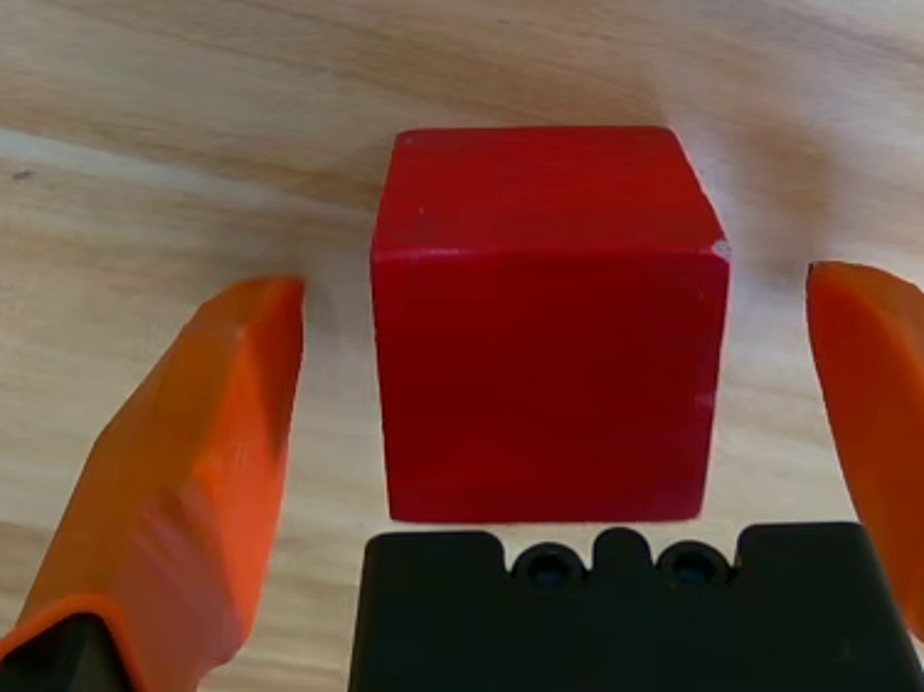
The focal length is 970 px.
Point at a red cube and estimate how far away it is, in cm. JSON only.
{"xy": [550, 262], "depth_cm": 10.6}
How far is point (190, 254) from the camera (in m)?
0.15
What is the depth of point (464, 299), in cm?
10.8
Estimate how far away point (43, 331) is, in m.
0.16
